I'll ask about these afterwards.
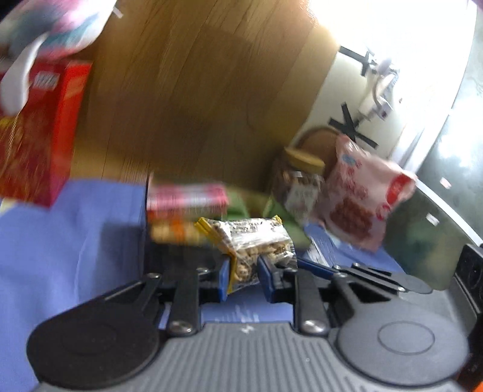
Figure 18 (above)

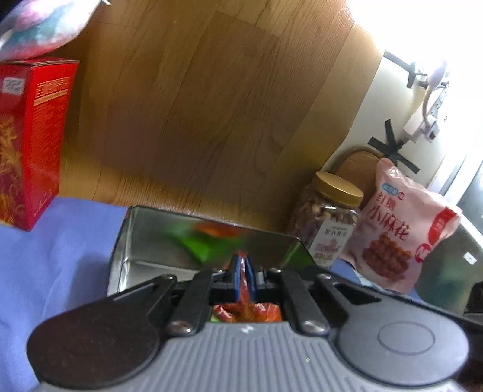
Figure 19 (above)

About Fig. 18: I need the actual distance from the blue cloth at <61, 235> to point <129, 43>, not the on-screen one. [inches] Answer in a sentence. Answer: The distance from the blue cloth at <61, 235> to point <129, 43> is 11.6 inches.
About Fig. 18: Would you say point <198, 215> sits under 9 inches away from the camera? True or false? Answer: false
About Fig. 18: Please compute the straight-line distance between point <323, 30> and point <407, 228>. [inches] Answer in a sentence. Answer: As the crow flies, point <323, 30> to point <407, 228> is 24.0 inches.
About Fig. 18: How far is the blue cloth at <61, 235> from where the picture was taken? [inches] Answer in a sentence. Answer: The photo places the blue cloth at <61, 235> at a depth of 8.0 inches.
